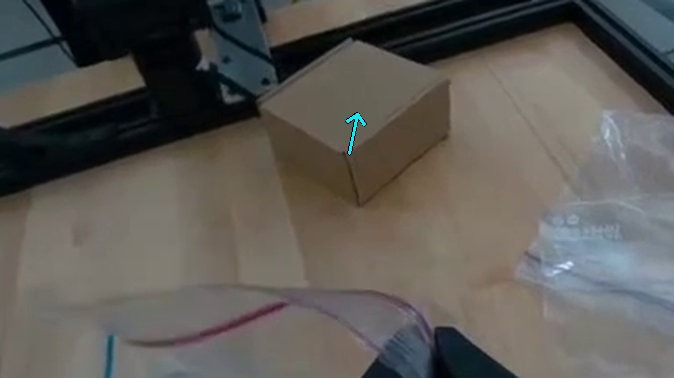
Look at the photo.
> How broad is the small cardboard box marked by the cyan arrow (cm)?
12.4
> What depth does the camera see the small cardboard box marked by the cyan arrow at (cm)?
39.6
